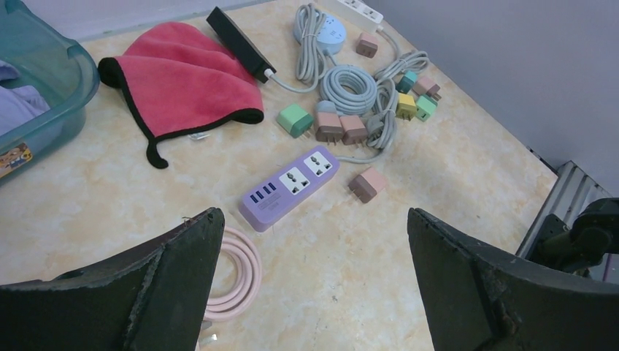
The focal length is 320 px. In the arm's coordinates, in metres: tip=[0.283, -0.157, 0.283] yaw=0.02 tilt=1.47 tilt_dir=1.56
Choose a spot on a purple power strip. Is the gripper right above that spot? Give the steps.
Purple power strip: at (276, 197)
Spot straight below the gripper: (255, 318)
Error right in the picture ≈ 0.009 m
Error up in the picture ≈ 0.145 m
Picture right, in the arm's axes = (cos(yaw), sin(yaw)) = (cos(0.02), sin(0.02)) = (1.000, 0.020)
Picture up, in the arm's axes = (-sin(yaw), cos(yaw)) = (-0.020, 1.000)
Move = error right * picture right + error up * picture up = 0.009 * (1.000, 0.020) + 0.145 * (-0.020, 1.000) = (0.006, 0.145) m
New position = tip + move = (0.283, -0.157) + (0.006, 0.145) = (0.289, -0.012) m
Length of the move = sqrt(0.006^2 + 0.145^2) = 0.145 m
Lined up (within 0.02 m)? 0.145 >= 0.02, so no
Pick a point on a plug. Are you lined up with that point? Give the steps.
Plug: at (368, 183)
Spot straight below the gripper: (255, 318)
Error right in the picture ≈ 0.149 m
Error up in the picture ≈ 0.195 m
Picture right, in the arm's axes = (cos(yaw), sin(yaw)) = (cos(0.02), sin(0.02)) = (1.000, 0.020)
Picture up, in the arm's axes = (-sin(yaw), cos(yaw)) = (-0.020, 1.000)
Move = error right * picture right + error up * picture up = 0.149 * (1.000, 0.020) + 0.195 * (-0.020, 1.000) = (0.145, 0.198) m
New position = tip + move = (0.283, -0.157) + (0.145, 0.198) = (0.428, 0.041) m
Length of the move = sqrt(0.145^2 + 0.198^2) = 0.245 m
Lined up (within 0.02 m)? 0.245 >= 0.02, so no
